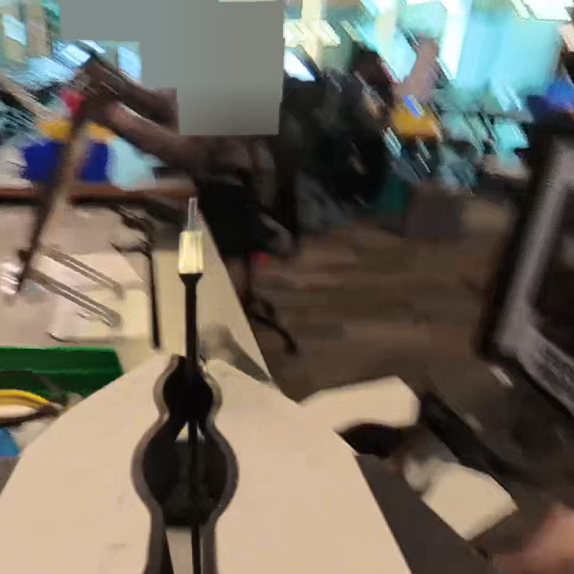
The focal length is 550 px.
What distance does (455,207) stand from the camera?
14.851 feet

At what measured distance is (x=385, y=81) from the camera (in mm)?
5022

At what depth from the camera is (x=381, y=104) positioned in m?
4.967

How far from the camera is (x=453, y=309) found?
3.201 metres

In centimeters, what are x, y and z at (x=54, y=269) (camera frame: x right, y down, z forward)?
(-51.8, -3.3, 118.9)

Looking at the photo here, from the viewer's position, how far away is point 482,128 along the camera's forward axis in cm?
555.0

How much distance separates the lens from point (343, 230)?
4.717 meters

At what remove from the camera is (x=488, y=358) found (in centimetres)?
85.5

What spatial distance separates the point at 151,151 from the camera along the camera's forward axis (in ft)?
6.425

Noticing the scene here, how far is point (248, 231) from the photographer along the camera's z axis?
215.7cm
